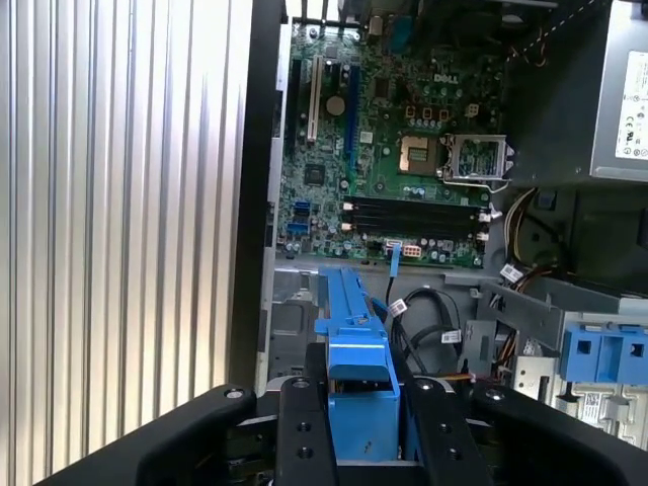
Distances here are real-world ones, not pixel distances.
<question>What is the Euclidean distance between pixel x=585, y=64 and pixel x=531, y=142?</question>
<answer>around 84 millimetres</answer>
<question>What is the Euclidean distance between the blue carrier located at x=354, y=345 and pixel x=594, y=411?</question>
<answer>around 286 millimetres</answer>
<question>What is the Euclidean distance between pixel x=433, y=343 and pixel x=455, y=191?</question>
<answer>around 177 millimetres</answer>
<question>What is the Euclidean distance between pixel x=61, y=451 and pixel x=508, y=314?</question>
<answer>around 515 millimetres</answer>
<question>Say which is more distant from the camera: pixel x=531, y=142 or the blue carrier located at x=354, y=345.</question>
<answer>pixel x=531, y=142</answer>
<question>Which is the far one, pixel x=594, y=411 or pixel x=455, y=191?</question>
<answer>pixel x=455, y=191</answer>
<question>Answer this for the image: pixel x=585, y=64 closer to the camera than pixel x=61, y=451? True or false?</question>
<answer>true</answer>
